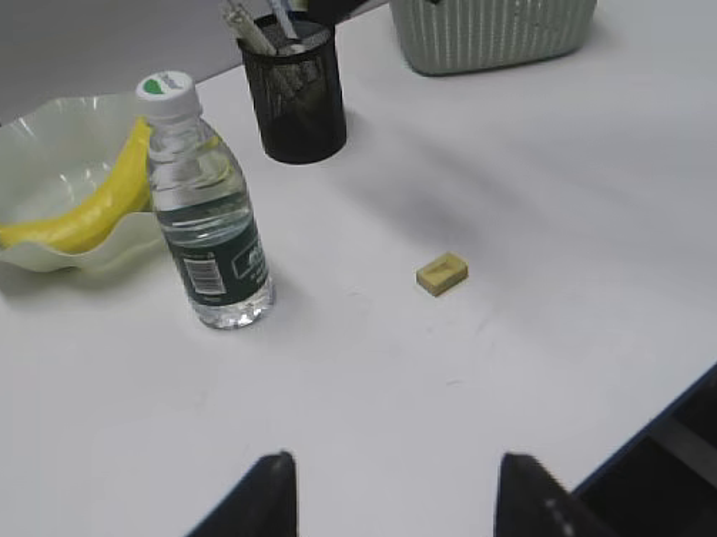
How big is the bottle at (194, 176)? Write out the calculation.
Real size ≈ 17.0 cm
Endpoints: (166, 72), (235, 326)
Size in pixels = √((235 − 166)² + (326 − 72)²) = 263 px
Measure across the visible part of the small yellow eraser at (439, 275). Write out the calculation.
Real size ≈ 3.6 cm
Endpoints: (422, 286), (463, 261)
Size in pixels = √((463 − 422)² + (286 − 261)²) = 48 px
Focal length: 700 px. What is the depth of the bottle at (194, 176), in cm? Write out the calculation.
Distance from the camera = focal length × real size / size in pixels = 700 × 17.0 / 263 = 45.2 cm
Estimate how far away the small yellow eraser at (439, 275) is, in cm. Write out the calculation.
Distance from the camera = focal length × real size / size in pixels = 700 × 3.6 / 48 = 52.5 cm
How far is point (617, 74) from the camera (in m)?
0.676
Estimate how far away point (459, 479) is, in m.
0.394
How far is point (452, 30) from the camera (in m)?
0.660
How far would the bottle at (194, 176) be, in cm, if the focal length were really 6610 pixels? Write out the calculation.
Distance from the camera = focal length × real size / size in pixels = 6610 × 17.0 / 263 = 427.3 cm
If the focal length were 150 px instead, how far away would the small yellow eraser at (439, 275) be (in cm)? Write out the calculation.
Distance from the camera = focal length × real size / size in pixels = 150 × 3.6 / 48 = 11.2 cm
